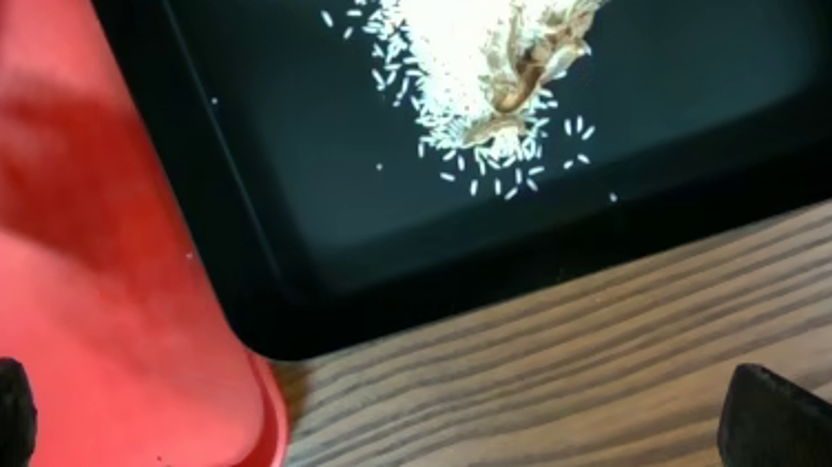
From the tips of the fingers, how far forward along the approach axis is the red tray at x=45, y=275 (cm)?
20.6 cm.
Give the straight-line distance between the black tray at x=773, y=82 and the tool tip. [cm]
23.5 cm.
How big is the sideways gap from the hand to the red tray at x=45, y=275, and which way (cm)?
Left by 15.7 cm.
